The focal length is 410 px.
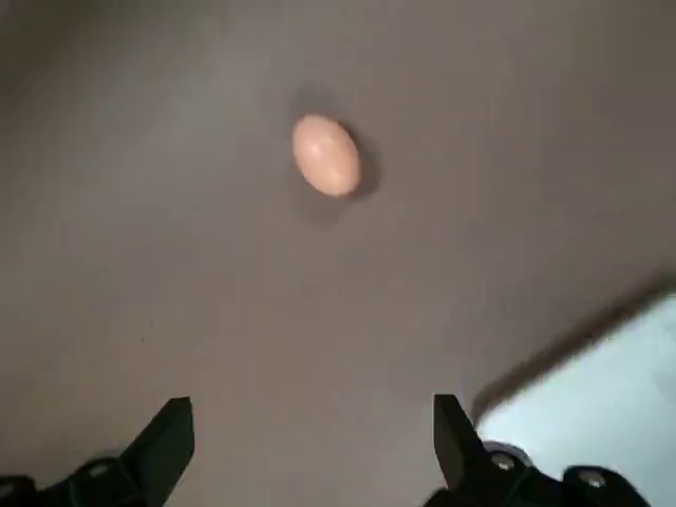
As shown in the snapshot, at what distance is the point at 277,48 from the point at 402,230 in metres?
0.164

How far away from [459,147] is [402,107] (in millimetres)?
51

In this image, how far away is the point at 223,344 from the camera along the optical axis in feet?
1.154

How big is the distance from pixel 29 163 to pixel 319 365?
29.0 cm

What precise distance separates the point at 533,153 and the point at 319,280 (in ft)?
0.618

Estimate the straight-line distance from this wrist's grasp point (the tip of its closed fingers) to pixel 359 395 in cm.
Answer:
21.0

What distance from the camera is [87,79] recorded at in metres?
0.310

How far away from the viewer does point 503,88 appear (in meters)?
0.291

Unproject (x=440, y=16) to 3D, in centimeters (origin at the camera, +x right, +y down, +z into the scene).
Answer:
(7.1, -16.7, 28.3)

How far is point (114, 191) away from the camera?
0.328m

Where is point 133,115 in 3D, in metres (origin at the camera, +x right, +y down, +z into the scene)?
(-0.159, -0.108, 0.314)

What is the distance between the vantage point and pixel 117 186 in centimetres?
32.7

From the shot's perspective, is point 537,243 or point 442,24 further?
point 537,243

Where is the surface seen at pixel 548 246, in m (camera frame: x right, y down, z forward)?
(0.161, -0.007, 0.313)

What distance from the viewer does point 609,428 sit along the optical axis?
34.1 cm

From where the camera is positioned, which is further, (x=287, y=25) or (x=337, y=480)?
(x=337, y=480)

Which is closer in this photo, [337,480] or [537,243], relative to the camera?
[537,243]

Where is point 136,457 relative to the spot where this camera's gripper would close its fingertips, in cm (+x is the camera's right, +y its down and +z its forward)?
(-4.4, -0.2, -5.0)

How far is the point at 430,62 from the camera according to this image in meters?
0.291

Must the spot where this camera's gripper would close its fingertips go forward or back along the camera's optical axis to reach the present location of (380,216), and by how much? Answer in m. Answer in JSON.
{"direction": "forward", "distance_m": 0.162}

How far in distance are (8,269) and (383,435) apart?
0.357 meters

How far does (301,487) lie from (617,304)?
1.037ft

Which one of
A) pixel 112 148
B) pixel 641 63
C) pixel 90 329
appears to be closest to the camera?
pixel 641 63

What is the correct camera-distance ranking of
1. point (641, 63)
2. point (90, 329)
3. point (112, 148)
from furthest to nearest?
point (90, 329) > point (112, 148) > point (641, 63)

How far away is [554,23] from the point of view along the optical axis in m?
0.279

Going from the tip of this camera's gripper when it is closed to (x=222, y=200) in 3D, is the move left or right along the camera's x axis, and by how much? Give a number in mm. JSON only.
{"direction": "left", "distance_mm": 84}

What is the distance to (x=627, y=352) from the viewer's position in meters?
0.324
